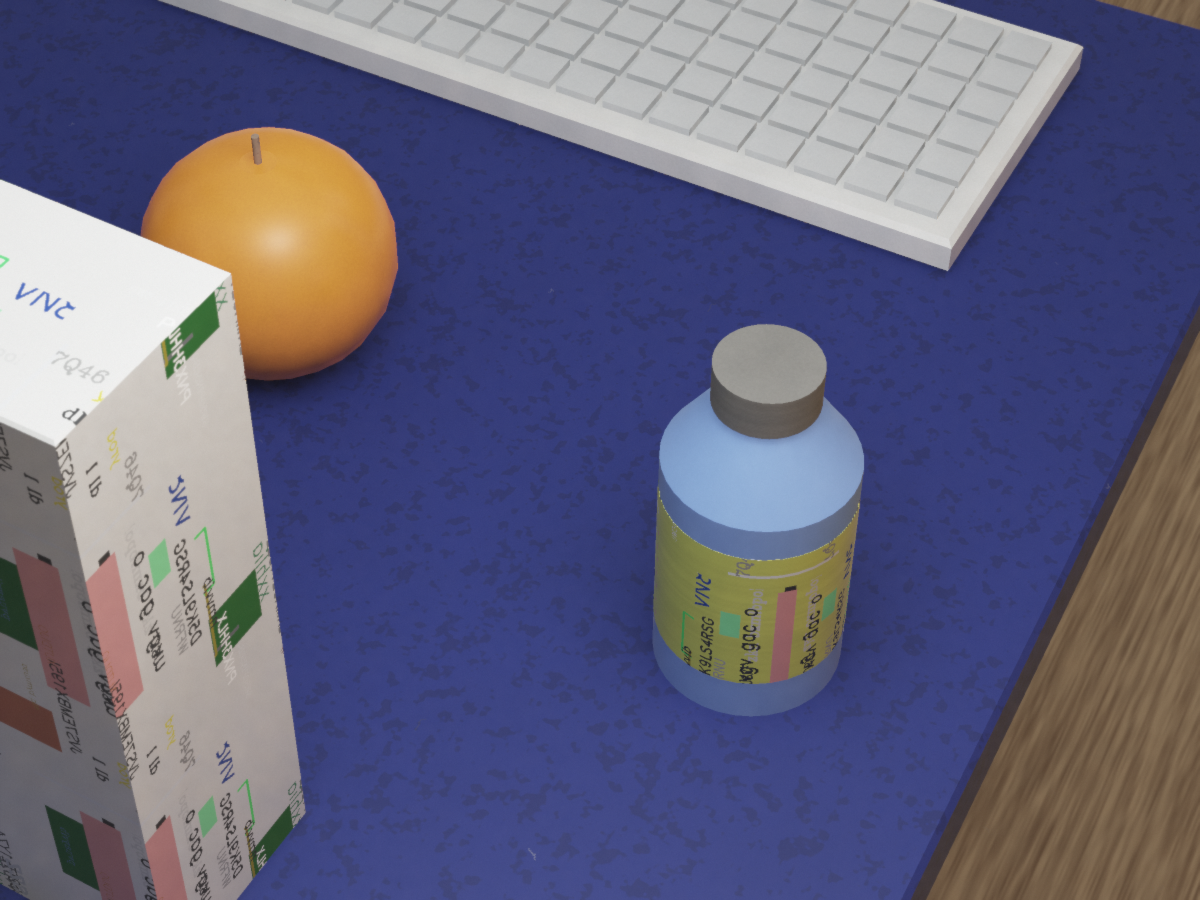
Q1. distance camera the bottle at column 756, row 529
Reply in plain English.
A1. The bottle at column 756, row 529 sits about 625 millimeters away.

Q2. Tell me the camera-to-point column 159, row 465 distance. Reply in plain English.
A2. About 516 millimeters.

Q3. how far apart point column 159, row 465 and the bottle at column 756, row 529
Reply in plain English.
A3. Just about 176 millimeters.

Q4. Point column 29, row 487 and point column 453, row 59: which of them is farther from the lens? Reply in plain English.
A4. Point column 453, row 59 is more distant.

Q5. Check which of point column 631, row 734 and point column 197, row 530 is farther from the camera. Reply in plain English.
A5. Point column 631, row 734, it's more distant.

